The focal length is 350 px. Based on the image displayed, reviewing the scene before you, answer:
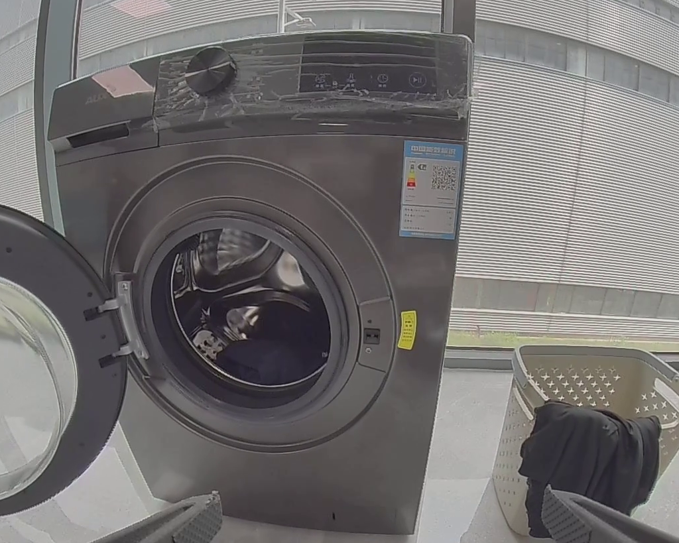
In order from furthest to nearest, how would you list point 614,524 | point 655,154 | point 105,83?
point 655,154
point 105,83
point 614,524

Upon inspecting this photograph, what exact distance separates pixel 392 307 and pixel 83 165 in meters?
0.493

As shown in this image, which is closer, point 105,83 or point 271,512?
point 105,83

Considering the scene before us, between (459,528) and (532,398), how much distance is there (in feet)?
1.123

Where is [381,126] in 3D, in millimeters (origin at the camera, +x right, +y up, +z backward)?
(45, 164, -376)

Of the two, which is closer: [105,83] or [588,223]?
[105,83]

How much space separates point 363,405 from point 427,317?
17.0 cm

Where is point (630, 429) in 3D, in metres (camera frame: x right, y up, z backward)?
(0.469, -0.242, -0.397)

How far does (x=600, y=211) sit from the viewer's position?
1.088 m

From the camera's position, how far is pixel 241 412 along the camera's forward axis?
0.527 m

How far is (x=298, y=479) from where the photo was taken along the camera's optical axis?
0.544 metres

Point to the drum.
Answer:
(261, 353)

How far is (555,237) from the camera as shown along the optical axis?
114.1cm

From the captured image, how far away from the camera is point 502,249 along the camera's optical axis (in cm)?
118.0

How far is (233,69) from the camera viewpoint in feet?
1.246

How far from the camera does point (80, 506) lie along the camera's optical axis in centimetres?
60.1

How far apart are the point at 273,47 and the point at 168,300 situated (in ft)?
1.336

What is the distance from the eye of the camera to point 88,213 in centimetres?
46.5
